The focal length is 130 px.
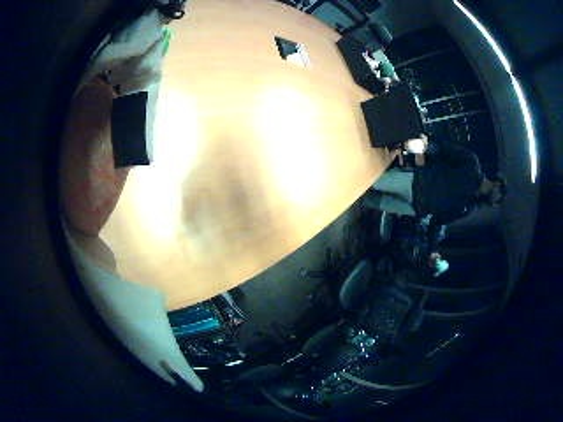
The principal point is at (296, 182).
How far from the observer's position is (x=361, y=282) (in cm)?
101.2

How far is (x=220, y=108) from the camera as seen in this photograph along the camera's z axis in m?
0.258

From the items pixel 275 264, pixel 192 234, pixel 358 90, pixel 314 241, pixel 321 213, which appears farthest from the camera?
pixel 314 241

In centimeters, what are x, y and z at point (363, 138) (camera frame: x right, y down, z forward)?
(36.3, -23.2, 65.5)

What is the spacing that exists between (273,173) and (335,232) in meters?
1.534

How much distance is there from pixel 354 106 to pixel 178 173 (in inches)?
32.00

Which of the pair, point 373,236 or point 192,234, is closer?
point 192,234

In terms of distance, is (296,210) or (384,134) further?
(384,134)

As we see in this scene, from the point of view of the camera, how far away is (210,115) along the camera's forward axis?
0.243 m

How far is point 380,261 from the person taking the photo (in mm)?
1501

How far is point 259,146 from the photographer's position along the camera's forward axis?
0.314m

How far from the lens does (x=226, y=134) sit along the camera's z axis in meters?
0.266

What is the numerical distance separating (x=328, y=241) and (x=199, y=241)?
1.542 meters

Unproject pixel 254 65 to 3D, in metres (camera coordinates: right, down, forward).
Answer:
(-0.130, -0.349, 0.306)

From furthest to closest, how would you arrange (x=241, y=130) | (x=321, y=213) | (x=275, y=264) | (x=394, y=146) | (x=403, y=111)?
(x=275, y=264)
(x=394, y=146)
(x=403, y=111)
(x=321, y=213)
(x=241, y=130)

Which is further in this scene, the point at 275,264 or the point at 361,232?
the point at 361,232

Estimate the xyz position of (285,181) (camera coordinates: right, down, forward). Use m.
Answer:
(-0.030, 0.004, 0.352)

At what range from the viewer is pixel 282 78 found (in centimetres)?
36.5

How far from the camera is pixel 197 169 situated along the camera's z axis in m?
0.229

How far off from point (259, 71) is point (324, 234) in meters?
1.579

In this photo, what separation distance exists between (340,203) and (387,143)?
47.3cm

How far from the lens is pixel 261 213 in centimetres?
30.6

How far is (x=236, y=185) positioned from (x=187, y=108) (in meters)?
0.213
